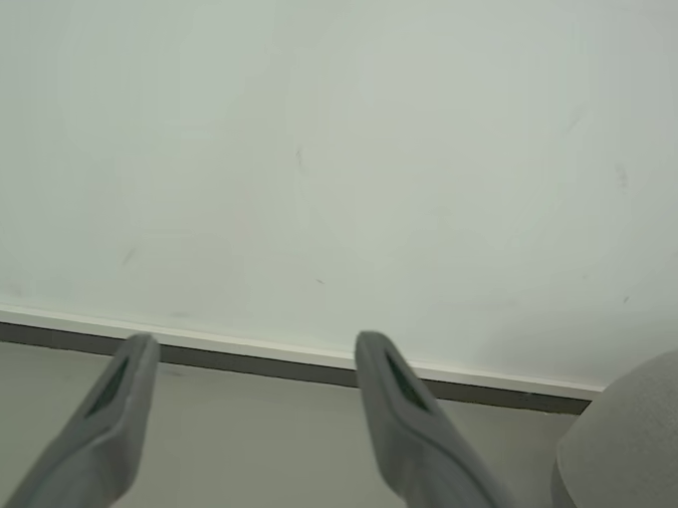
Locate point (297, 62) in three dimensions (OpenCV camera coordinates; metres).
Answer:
(-0.050, -0.220, 0.590)

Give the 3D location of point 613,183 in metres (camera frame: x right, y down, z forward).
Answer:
(0.360, -0.091, 0.738)

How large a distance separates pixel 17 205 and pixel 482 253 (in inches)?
25.86

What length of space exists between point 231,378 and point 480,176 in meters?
0.48

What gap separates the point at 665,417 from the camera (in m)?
0.56

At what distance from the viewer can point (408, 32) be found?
1.960ft

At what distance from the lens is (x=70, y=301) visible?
2.244ft

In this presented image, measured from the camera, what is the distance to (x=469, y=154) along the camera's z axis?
0.68 meters

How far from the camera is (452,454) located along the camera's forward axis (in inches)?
2.96

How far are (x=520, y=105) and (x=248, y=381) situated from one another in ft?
1.79

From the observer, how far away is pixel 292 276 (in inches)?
28.66

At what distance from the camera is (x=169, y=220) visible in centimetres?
65.2

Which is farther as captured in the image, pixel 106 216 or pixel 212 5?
pixel 106 216

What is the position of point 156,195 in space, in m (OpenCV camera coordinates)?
(-0.242, -0.080, 0.632)

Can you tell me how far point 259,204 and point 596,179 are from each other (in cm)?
44.8

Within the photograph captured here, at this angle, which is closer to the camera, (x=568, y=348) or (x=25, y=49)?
(x=25, y=49)

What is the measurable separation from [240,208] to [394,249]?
22.9 cm

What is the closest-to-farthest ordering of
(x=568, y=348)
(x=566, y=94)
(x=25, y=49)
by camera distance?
(x=25, y=49), (x=566, y=94), (x=568, y=348)

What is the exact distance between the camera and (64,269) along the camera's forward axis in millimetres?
659

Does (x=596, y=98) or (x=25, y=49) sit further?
(x=596, y=98)

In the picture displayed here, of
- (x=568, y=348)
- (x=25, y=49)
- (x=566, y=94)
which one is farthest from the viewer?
(x=568, y=348)

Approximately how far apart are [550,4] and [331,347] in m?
0.53

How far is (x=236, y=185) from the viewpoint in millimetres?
645
